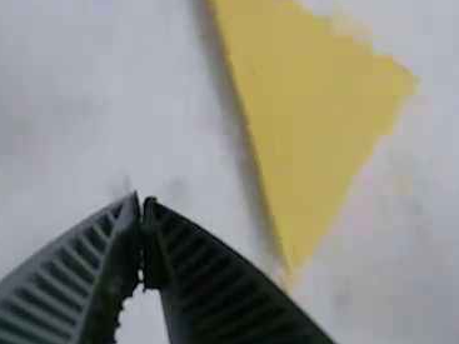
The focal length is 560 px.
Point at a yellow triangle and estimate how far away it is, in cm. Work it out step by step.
Pixel: (310, 100)
Endpoints: (241, 121), (409, 70)
Size in pixels = sqrt((409 - 241)^2 + (121 - 70)^2) = 176 px
Real size: about 5.0 cm
Depth = focal length * real size / size in pixels = 560 * 5.0 / 176 = 15.9 cm
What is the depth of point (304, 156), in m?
0.17
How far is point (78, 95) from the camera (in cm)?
16.7
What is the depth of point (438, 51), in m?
0.16
